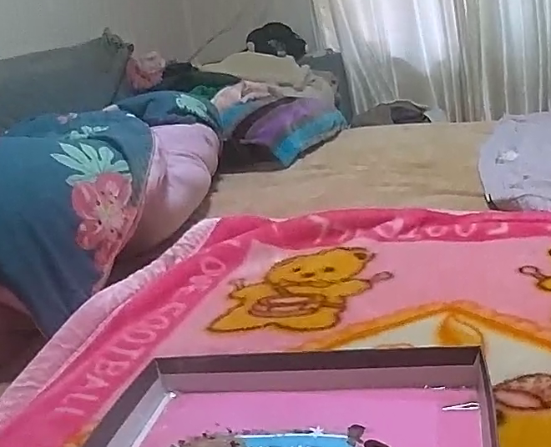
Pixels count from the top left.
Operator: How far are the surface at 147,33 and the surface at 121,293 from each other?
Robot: 2.28 m
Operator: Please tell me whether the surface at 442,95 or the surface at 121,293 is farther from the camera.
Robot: the surface at 442,95
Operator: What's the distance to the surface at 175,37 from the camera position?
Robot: 2.82 m
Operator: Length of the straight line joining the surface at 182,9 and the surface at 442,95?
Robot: 1.59 m
